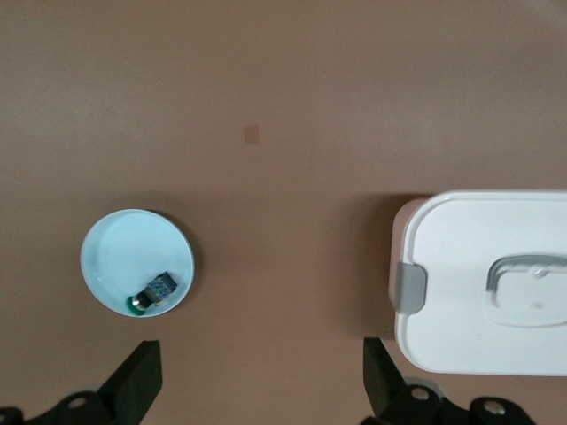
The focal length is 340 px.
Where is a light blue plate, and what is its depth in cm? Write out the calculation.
Pixel: (133, 245)
Endpoints: (81, 263), (193, 263)
Size in the image = 193 - 81 = 112 px
Physical size: about 18.5 cm
Distance from the camera = focal length * physical size / size in the image = 340 * 18.5 / 112 = 56.2 cm
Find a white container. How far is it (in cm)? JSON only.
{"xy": [479, 267], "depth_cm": 41.6}
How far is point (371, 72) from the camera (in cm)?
52.3
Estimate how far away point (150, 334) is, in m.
0.60
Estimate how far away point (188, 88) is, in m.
0.53
